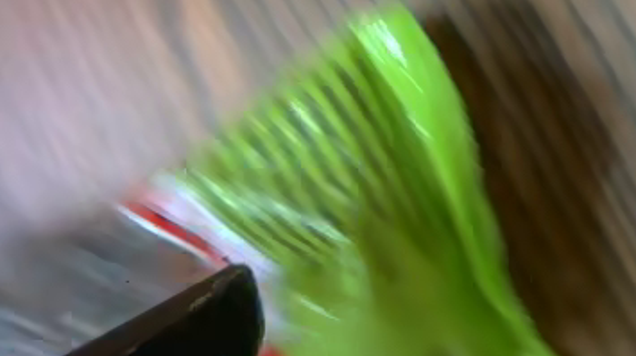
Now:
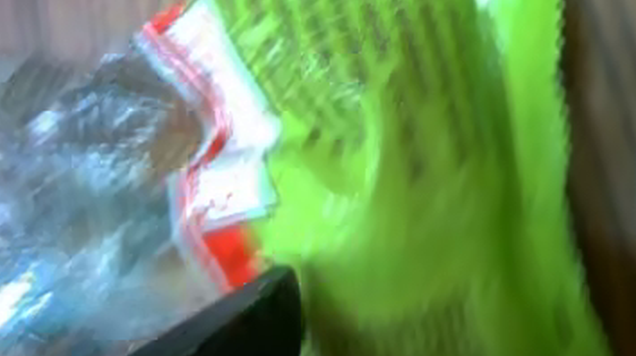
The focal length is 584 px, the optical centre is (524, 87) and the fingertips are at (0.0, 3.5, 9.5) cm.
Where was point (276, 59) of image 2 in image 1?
[256, 211]
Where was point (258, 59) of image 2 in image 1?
[240, 214]
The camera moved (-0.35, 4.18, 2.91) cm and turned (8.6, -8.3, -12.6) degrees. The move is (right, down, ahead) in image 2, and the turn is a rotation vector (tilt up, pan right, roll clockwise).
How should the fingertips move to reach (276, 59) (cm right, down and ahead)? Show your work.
Same point in image 1: (256, 211)
Lens distortion: small
With the camera's turn undone = (256, 211) rotated by (-8.6, 8.3, 12.6) degrees = (316, 243)
Shift in y = 243 − 59 = 184 px
Pixels from centre = 243 − 87 = 156 px
Depth = (focal length × move down − pixels from centre × move ahead) ÷ shift = (584 × 4.18 − 156 × 2.91) ÷ 184 = (2441.12 − 453.96) ÷ 184 = 1987.16 ÷ 184 = 10.8 cm
Right of the camera = (x − centre x) × depth ÷ focal length = (276 − 524) × 10.8 ÷ 584 = -4.6 cm
Down from the camera = (y − centre y) × depth ÷ focal length = (59 − 87) × 10.8 ÷ 584 = -0.5 cm
Offset = (right, down, depth) − fingertips = (-4.6, -0.5, 10.8) − (0.0, 3.5, 9.5) = (-4.6, -4.0, 1.3) cm
If I closed now, would that point be between the fingertips? no
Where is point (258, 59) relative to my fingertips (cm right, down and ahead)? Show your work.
Same point in image 1: (240, 214)
Lens distortion: small
With the camera's turn undone = (240, 214) rotated by (-8.6, 8.3, 12.6) degrees = (301, 242)
Shift in y = 242 − 59 = 183 px
Pixels from centre = 242 − 87 = 155 px
Depth = (focal length × move down − pixels from centre × move ahead) ÷ shift = (584 × 4.18 − 155 × 2.91) ÷ 183 = (2441.12 − 451.05) ÷ 183 = 1990.07 ÷ 183 = 10.9 cm
Right of the camera = (x − centre x) × depth ÷ focal length = (258 − 524) × 10.9 ÷ 584 = -5.0 cm
Down from the camera = (y − centre y) × depth ÷ focal length = (59 − 87) × 10.9 ÷ 584 = -0.5 cm
Offset = (right, down, depth) − fingertips = (-5.0, -0.5, 10.9) − (0.0, 3.5, 9.5) = (-5.0, -4.0, 1.4) cm
If I closed now, would that point be between the fingertips? no
